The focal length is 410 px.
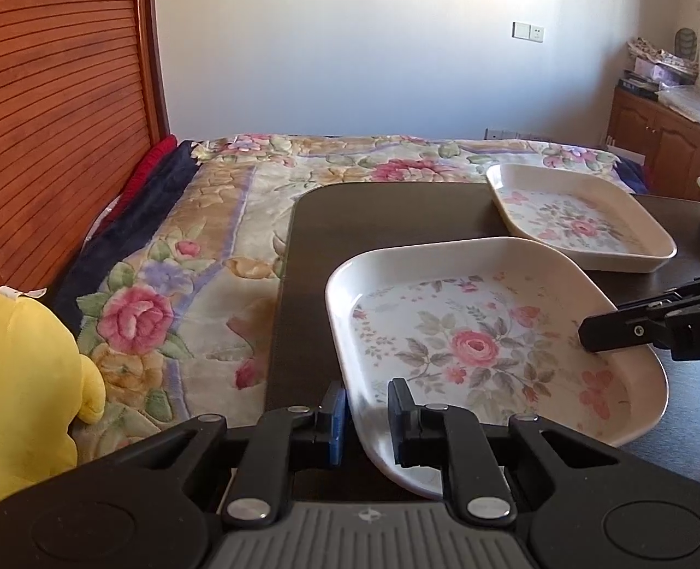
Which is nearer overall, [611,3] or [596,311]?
[596,311]

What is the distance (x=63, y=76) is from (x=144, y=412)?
0.622 m

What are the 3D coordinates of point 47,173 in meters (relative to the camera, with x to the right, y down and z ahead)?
(-0.536, -0.197, 0.546)

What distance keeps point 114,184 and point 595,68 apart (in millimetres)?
2253

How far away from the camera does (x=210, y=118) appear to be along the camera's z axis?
1882mm

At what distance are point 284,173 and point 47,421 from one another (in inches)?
33.01

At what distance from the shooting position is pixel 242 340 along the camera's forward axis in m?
0.548

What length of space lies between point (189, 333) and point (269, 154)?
0.741 m

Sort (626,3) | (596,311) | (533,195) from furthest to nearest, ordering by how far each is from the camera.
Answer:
1. (626,3)
2. (533,195)
3. (596,311)

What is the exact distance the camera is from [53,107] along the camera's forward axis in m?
0.528

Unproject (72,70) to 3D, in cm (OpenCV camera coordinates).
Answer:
(-54.2, -41.3, 56.2)

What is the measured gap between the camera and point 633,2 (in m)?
1.380

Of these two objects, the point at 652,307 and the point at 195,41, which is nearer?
the point at 652,307

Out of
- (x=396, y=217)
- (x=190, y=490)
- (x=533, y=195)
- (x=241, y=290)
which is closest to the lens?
(x=190, y=490)

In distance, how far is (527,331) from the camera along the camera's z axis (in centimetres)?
19.4

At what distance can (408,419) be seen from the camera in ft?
0.342

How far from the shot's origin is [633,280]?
0.238 meters

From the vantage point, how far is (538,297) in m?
0.211

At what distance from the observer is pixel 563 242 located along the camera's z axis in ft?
0.888

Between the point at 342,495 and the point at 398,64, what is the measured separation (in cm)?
198.8

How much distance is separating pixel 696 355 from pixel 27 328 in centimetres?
52.5

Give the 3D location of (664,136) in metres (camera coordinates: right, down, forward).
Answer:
(1.476, -0.721, 1.394)

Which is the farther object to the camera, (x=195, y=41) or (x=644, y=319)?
(x=195, y=41)
